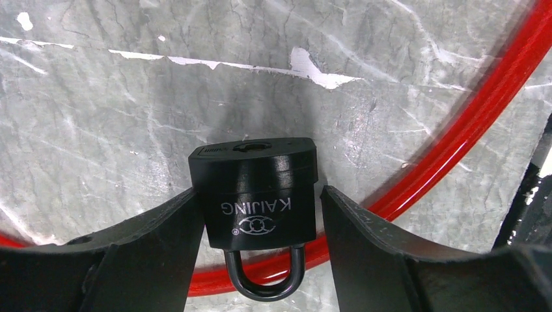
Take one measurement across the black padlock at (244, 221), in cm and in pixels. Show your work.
Physical span ≈ 4.9 cm
Opposite edges: (206, 224), (314, 216)
Span in pixels = √((314 − 206)² + (224 − 216)²) = 108 px
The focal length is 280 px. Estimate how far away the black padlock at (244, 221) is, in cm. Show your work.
Distance = focal length × physical span / span in pixels = 280 × 4.9 / 108 = 12.7 cm
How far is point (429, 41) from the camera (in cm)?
12.9
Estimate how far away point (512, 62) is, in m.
0.126
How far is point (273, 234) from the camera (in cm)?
12.3
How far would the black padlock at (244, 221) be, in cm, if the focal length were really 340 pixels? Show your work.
Distance = focal length × physical span / span in pixels = 340 × 4.9 / 108 = 15.4 cm
